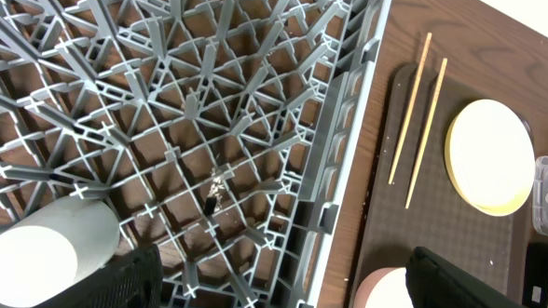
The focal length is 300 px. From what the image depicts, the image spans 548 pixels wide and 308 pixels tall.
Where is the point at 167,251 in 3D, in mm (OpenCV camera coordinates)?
(-115, 105, 330)

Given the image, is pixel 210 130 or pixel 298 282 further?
pixel 210 130

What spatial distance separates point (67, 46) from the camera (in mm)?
248

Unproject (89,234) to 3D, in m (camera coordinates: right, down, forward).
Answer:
(-0.150, 0.065, 0.251)

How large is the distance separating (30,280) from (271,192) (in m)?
0.22

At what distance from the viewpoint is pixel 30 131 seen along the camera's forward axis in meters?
0.31

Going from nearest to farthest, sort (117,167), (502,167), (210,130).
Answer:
1. (117,167)
2. (210,130)
3. (502,167)

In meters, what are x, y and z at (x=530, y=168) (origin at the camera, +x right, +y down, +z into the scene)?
(0.428, 0.025, 0.482)

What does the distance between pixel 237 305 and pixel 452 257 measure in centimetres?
32.4

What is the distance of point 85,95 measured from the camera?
31.7 cm

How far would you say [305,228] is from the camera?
332 millimetres

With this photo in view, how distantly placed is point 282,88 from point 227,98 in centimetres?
7.3

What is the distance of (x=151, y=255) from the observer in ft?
0.30

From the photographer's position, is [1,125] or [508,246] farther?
[508,246]

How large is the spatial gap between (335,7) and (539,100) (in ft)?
1.55

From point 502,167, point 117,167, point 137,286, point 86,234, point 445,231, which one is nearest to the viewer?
point 137,286

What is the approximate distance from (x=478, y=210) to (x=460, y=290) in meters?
0.49

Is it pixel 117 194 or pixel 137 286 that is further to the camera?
pixel 117 194

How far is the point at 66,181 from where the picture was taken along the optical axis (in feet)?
1.00

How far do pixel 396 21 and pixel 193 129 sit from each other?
1.166 ft

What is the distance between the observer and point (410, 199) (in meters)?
0.43

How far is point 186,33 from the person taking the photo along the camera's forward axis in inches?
13.80

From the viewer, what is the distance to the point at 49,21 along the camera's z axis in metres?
0.32
